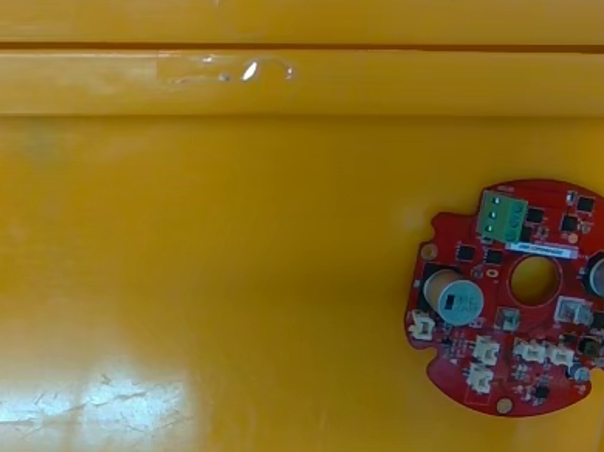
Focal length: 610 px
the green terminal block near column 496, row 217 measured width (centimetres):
1.6
